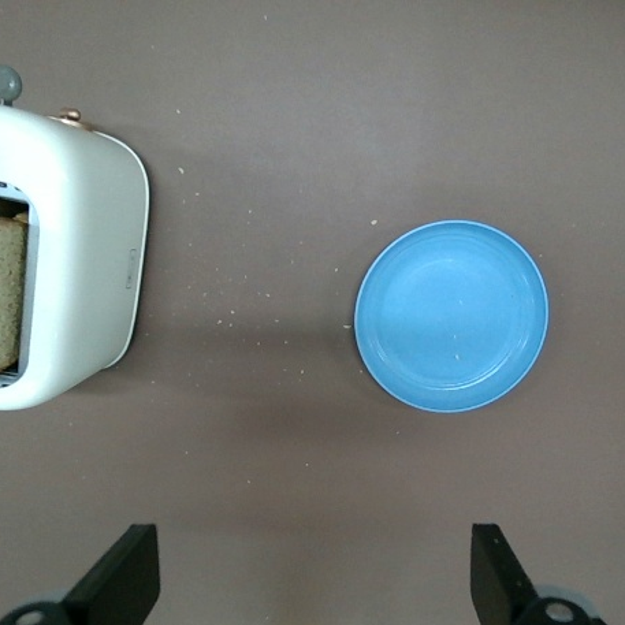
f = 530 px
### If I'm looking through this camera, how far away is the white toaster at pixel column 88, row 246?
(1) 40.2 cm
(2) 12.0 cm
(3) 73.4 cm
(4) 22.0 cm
(1) 40.2 cm

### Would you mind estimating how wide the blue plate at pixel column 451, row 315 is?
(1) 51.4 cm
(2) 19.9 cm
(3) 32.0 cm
(2) 19.9 cm

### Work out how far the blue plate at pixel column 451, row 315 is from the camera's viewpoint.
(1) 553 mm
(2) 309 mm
(1) 553 mm

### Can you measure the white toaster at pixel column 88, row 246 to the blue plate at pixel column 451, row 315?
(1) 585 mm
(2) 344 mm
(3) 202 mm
(2) 344 mm

